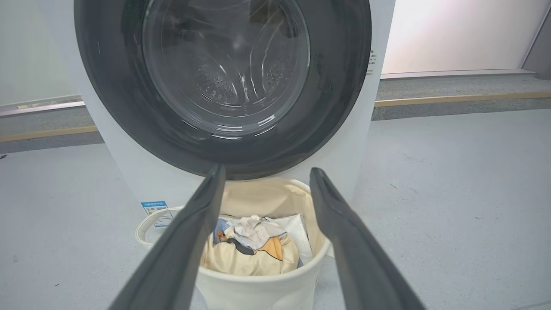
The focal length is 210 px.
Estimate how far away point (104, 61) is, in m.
0.346
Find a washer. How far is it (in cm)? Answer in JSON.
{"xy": [230, 82], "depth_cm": 46.5}
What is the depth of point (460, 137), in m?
1.029
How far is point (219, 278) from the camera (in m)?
0.337
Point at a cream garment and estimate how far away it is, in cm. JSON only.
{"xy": [222, 259], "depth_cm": 41.5}
